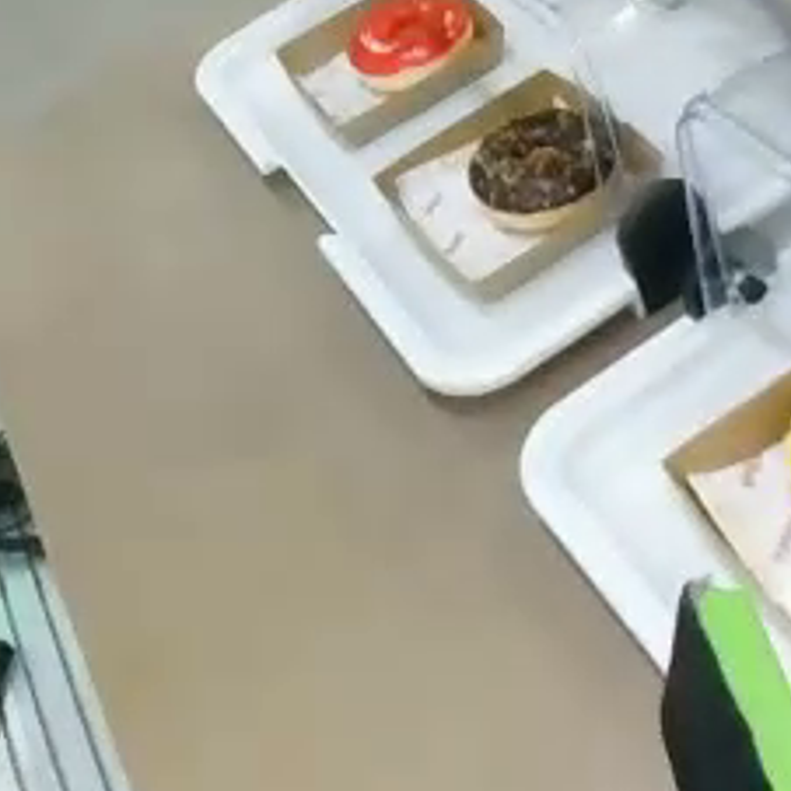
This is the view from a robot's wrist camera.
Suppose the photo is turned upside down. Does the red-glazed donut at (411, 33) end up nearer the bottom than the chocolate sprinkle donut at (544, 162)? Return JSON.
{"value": "yes"}
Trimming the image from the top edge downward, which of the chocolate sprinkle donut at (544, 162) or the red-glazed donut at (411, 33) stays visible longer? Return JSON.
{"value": "the chocolate sprinkle donut"}
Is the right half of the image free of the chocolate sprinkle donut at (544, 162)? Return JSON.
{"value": "no"}
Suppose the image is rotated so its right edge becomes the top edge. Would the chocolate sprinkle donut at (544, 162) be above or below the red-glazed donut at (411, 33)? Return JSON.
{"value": "above"}
